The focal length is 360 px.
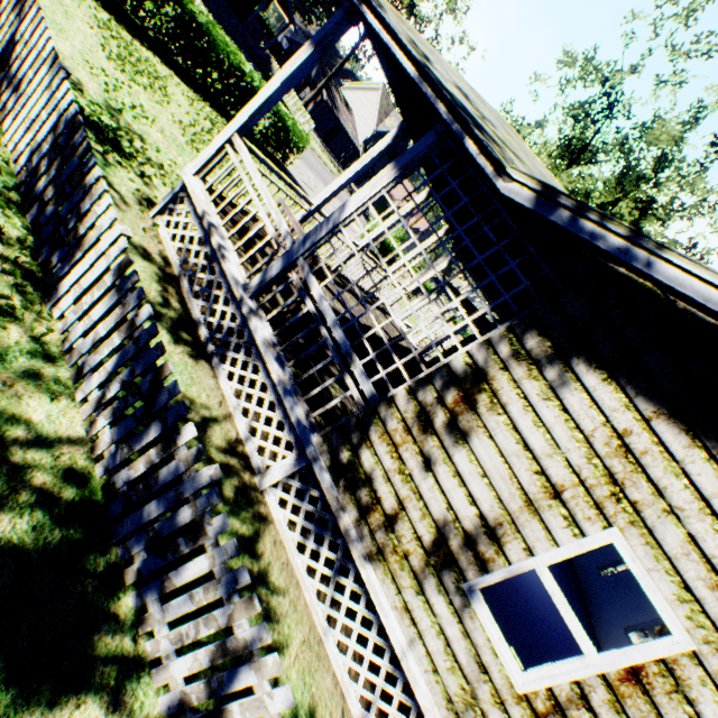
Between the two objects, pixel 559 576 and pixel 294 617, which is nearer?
pixel 294 617

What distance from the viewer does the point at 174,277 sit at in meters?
5.88

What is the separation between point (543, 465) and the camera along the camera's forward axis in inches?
140

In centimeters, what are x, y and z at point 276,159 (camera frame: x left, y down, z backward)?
(407, -982, -1770)

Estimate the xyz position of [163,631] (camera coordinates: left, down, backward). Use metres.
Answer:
(1.55, 2.15, -2.83)

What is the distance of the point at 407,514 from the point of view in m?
4.05

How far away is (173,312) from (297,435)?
8.81 ft

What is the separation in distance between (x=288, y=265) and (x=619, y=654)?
546 centimetres

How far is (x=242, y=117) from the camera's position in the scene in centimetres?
557

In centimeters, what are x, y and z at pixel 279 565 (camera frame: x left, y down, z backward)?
(99, 259, -448)

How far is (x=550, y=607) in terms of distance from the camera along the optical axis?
33.9 feet

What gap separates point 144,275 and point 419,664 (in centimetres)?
610

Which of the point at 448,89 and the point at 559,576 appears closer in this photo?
the point at 448,89

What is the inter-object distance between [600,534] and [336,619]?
346cm

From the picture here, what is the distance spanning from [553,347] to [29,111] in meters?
6.58

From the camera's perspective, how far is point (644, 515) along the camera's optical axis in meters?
3.21

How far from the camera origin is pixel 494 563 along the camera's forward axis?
144 inches

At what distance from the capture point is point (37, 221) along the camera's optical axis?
4020 millimetres

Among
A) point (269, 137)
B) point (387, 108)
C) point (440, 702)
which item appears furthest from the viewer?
point (387, 108)

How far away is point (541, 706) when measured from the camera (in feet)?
11.2

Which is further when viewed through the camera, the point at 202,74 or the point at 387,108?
the point at 387,108

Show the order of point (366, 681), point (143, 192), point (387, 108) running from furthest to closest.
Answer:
point (387, 108), point (143, 192), point (366, 681)

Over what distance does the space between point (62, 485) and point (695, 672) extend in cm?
554
